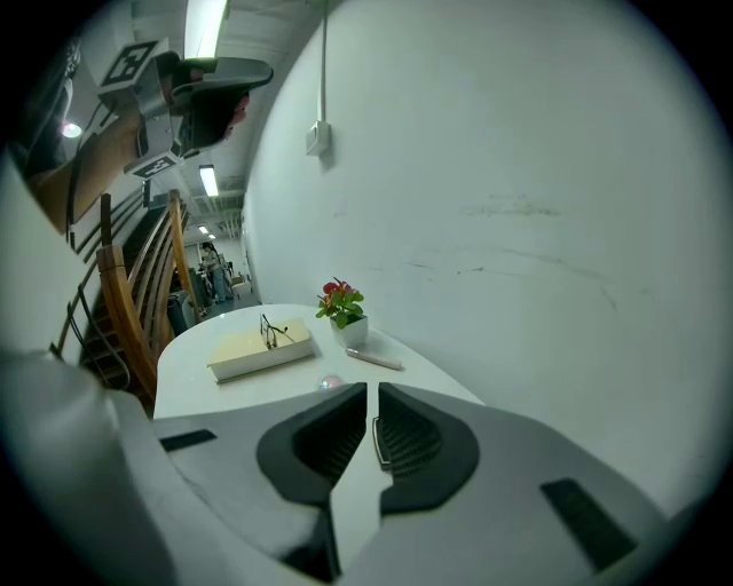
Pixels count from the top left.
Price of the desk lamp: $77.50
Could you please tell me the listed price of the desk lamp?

The listed price of the desk lamp is $77.50.

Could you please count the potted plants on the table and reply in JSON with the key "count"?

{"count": 1}

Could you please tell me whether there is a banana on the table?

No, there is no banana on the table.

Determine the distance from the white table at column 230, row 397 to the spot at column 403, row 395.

I'd say 34 centimetres.

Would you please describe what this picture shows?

A gripper reaches over a white table holding a thick book with glasses on it, a potted plant with red flowers and a few small items, beside a white wall with a wooden-railed staircase in the background.

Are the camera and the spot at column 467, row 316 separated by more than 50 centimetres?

Nope

